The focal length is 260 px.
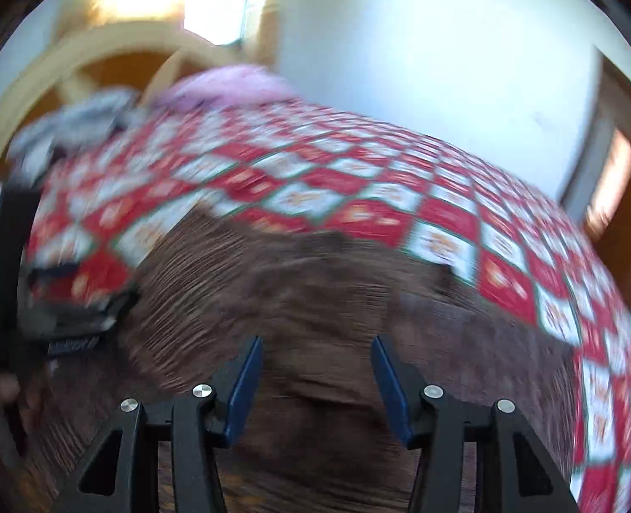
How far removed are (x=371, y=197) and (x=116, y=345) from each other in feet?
1.096

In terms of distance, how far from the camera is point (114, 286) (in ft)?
0.568

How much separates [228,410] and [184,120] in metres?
0.862

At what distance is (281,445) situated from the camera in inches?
4.09

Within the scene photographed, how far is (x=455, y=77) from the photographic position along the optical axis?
1.351 m

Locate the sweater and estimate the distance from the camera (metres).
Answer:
(313,287), 0.189 metres

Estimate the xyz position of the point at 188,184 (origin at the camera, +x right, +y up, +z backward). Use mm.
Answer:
(-177, 103, -322)

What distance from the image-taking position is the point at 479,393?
0.131m

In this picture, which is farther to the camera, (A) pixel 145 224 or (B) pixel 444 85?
(B) pixel 444 85

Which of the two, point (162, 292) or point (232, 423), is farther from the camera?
point (162, 292)

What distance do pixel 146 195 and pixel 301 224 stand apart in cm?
21.6

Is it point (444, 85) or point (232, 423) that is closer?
point (232, 423)

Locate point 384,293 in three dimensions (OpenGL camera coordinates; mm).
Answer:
(52, -27, -188)

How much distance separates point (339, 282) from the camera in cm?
19.4

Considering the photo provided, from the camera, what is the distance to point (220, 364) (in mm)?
135

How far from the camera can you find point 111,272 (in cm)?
18.3

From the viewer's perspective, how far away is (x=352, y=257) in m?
0.226

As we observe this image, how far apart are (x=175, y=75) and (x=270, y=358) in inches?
56.48
